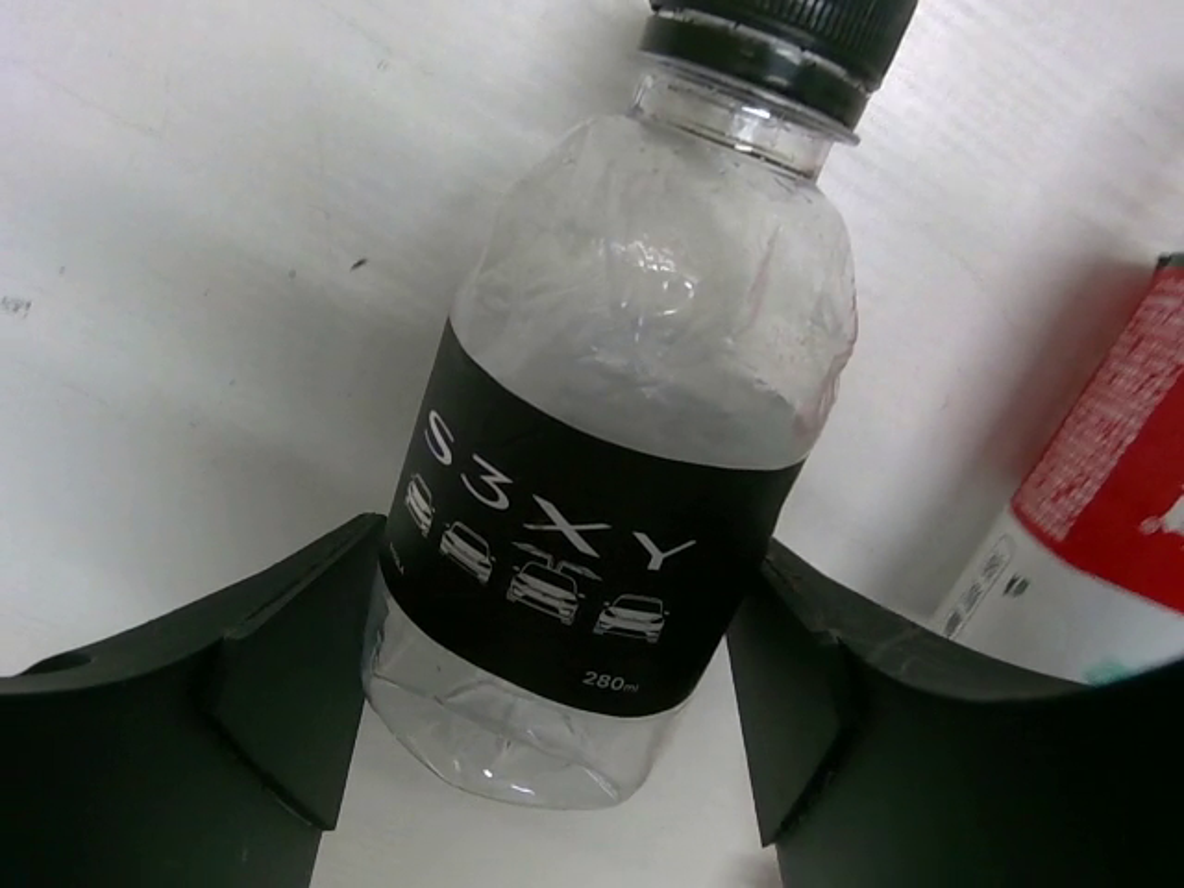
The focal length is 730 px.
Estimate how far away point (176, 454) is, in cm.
15.2
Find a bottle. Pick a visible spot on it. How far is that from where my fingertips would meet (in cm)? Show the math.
Where the fingertips would meet: pixel (551, 533), depth ≈ 14.9 cm
Bottle: pixel (648, 343), depth ≈ 9.4 cm
Ahead = object depth − fingertip depth = 9.4 − 14.9 = -5.5 cm
Right of the fingertips ≈ 1.4 cm
Down from the fingertips ≈ -3.1 cm
Distance = √(ahead² + right² + down²) = √((-5.5)² + 1.4² + (-3.1)²) = 6.5 cm
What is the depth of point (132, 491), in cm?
15.5
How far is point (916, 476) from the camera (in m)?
0.159
